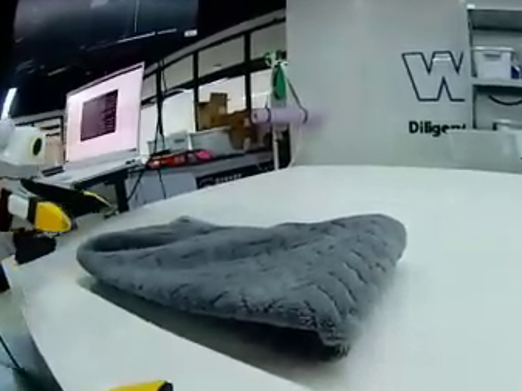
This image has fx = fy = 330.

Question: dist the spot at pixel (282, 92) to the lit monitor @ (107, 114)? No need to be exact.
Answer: approx. 214 cm

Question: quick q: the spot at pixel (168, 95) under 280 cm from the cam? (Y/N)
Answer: N

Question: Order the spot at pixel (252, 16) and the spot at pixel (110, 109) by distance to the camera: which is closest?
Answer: the spot at pixel (110, 109)

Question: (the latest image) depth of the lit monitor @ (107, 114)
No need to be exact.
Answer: approx. 78 cm

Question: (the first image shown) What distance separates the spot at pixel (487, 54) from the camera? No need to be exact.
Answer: approx. 155 cm

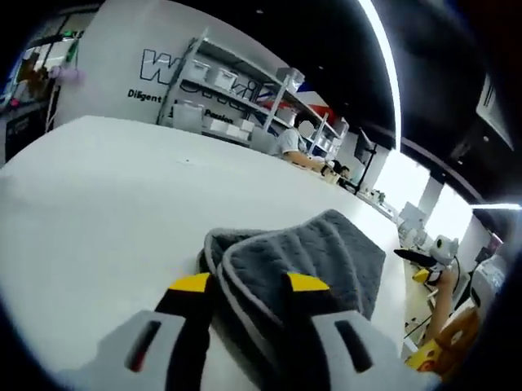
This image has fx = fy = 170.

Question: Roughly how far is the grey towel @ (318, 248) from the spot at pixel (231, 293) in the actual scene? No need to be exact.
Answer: approx. 16 cm

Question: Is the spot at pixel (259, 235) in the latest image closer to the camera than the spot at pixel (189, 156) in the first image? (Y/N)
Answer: Y

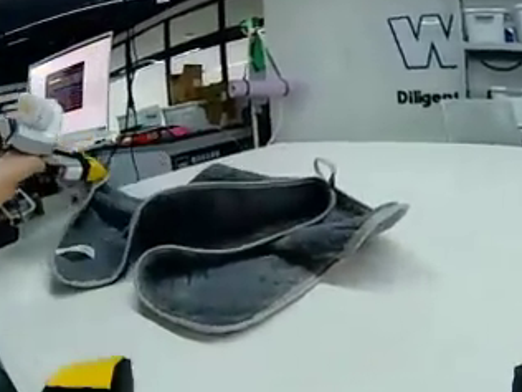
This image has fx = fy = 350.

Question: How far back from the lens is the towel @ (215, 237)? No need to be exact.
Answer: approx. 35 cm

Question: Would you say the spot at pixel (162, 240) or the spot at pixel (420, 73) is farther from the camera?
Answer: the spot at pixel (420, 73)

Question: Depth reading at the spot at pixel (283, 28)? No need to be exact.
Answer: approx. 268 cm

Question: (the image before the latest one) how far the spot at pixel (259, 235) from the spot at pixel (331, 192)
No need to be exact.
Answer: approx. 95 cm

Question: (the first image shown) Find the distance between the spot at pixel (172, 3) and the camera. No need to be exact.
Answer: approx. 69 cm

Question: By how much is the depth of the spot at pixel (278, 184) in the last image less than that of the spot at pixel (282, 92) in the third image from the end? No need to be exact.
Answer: 238 cm

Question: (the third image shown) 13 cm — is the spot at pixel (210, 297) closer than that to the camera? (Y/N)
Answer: N

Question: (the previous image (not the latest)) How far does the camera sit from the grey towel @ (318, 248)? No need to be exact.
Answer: approx. 22 cm

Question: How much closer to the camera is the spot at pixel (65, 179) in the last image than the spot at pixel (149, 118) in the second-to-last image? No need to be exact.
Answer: 140 cm

